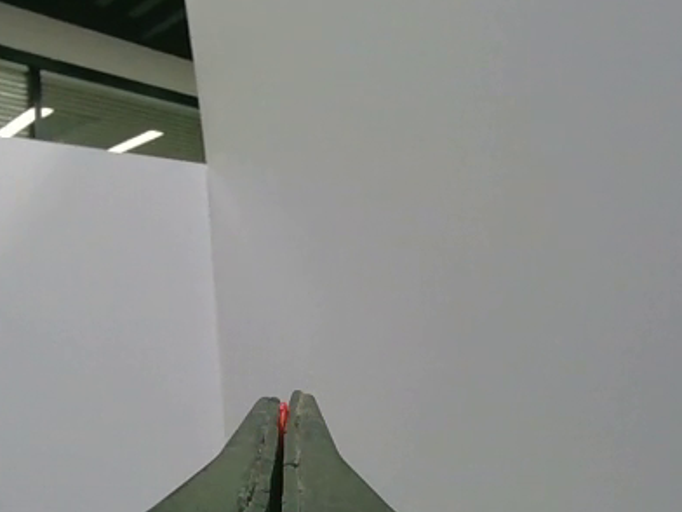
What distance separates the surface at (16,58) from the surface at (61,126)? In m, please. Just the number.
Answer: 0.298
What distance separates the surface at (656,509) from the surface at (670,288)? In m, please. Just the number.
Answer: 0.174
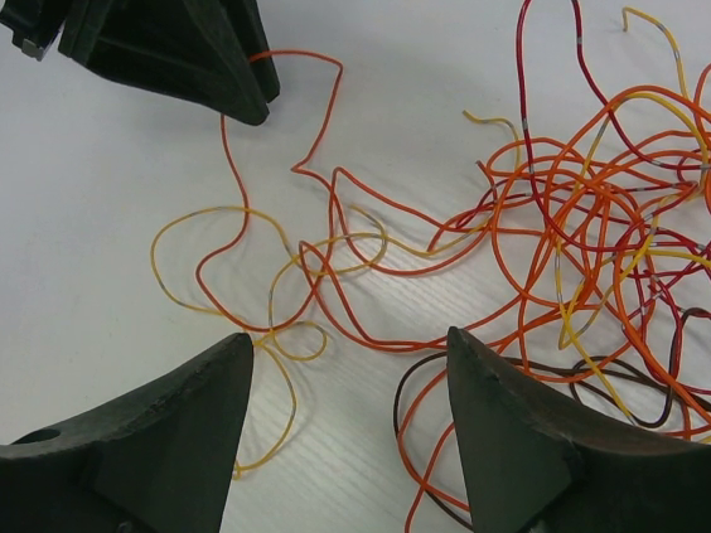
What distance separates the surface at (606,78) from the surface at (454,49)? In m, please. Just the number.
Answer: 0.072
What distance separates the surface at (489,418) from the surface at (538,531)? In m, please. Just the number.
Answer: 0.029
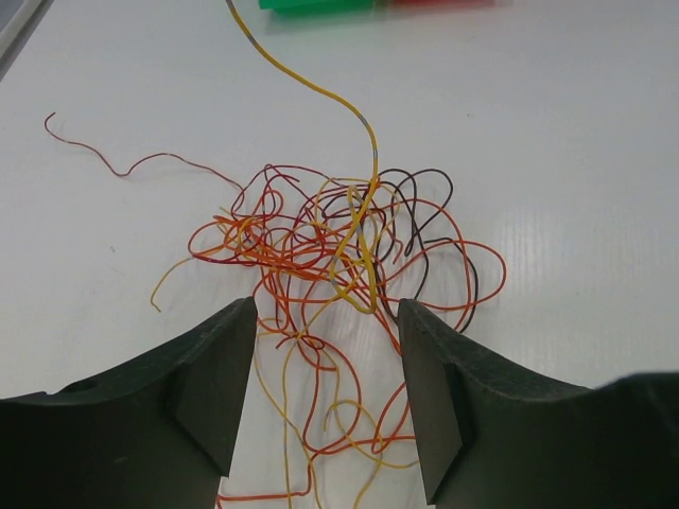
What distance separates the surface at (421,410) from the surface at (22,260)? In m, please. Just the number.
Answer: 0.359
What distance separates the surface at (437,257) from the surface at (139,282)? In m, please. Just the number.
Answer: 0.225
